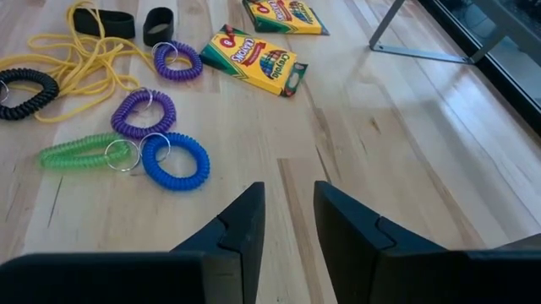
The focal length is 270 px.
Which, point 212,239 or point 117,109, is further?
point 117,109

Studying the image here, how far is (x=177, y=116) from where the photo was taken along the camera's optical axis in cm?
25.1

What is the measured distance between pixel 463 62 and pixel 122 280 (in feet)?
1.880

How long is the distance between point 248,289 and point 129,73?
0.260 meters

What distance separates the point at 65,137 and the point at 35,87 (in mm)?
59

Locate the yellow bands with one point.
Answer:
(76, 51)

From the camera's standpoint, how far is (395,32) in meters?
0.461

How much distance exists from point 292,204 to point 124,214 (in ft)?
0.414

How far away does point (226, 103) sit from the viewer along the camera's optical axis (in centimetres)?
27.6

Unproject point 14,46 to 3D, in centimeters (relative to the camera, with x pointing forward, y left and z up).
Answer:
(24.8, 23.1, 9.5)

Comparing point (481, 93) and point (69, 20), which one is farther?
point (481, 93)

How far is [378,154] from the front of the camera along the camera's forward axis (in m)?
0.288

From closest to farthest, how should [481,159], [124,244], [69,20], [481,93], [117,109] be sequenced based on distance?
[124,244] → [117,109] → [69,20] → [481,159] → [481,93]

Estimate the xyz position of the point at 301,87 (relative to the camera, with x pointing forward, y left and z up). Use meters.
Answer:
(0.319, -0.038, 0.074)

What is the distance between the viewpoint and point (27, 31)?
26.2 cm

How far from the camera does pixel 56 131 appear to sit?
213 mm

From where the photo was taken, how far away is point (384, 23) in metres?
0.379

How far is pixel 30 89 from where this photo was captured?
226mm
